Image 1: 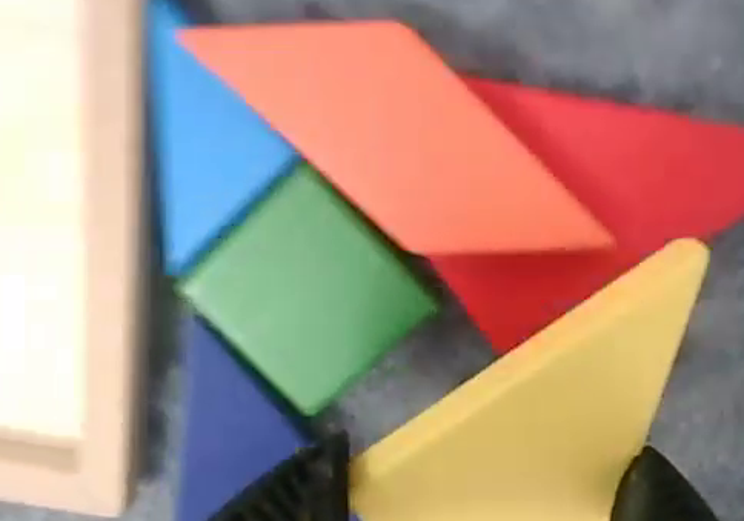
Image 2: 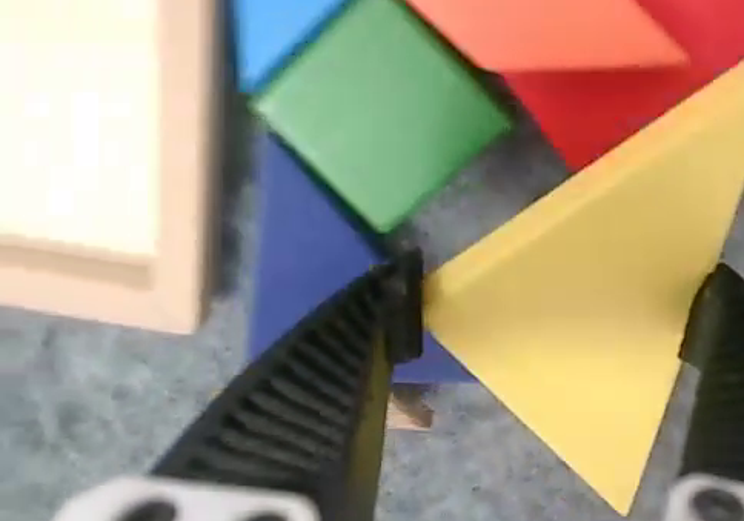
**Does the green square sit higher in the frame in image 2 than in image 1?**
yes

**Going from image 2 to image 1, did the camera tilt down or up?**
up

